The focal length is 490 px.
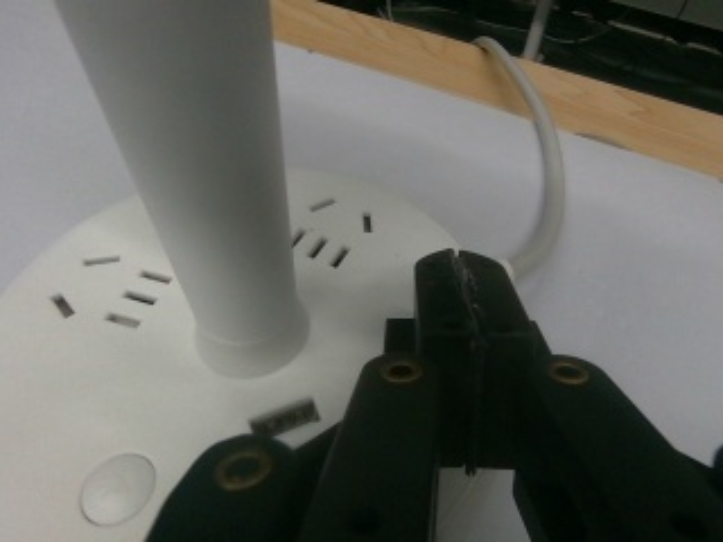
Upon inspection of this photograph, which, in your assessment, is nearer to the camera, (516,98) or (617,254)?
(617,254)

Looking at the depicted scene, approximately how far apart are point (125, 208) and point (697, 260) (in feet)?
0.618

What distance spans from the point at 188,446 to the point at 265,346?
0.023 metres

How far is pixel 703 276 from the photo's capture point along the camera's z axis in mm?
165

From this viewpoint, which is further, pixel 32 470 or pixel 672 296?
pixel 672 296

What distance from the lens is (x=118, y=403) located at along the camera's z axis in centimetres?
10.0

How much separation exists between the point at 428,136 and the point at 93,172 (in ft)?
0.429

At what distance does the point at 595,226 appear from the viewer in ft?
0.587

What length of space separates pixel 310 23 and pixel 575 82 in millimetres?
170

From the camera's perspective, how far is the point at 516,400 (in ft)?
0.227

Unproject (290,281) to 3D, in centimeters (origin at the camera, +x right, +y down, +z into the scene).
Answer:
(-1.3, 0.2, 9.6)

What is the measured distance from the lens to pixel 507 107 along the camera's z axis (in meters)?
0.270

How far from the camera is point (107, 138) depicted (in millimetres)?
202

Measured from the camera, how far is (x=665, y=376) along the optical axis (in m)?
0.139

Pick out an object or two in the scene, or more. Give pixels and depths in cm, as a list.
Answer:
- pole (199,170): 6.8 cm
- round button (118,486): 9.1 cm

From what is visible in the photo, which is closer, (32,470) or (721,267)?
(32,470)

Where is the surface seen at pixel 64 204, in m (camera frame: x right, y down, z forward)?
(-0.101, -0.023, 0.178)

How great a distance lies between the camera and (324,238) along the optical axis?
0.424ft
